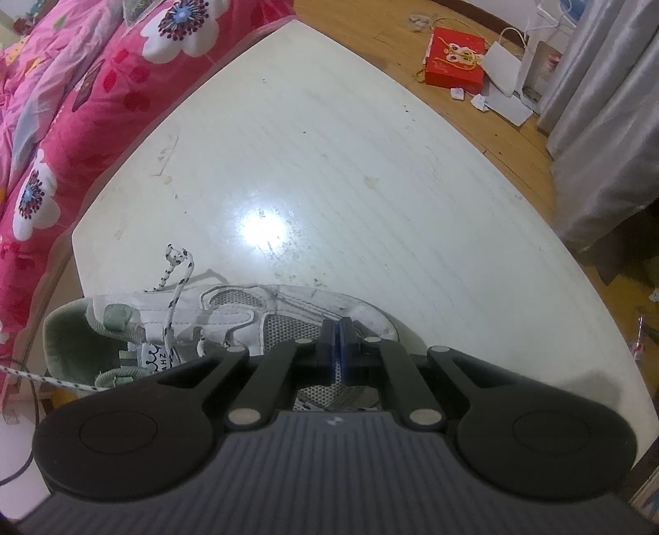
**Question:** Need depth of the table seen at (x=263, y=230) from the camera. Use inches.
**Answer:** approximately 9.6 inches

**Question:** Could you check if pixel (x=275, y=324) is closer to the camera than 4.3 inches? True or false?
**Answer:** false

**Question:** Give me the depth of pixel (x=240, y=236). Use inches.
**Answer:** approximately 9.7 inches

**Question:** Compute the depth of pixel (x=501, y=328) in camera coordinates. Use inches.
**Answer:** approximately 7.6 inches

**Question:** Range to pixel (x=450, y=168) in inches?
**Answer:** approximately 8.7 inches

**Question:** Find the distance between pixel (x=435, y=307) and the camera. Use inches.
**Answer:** approximately 8.1 inches

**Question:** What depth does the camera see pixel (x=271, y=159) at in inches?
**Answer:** approximately 10.0 inches

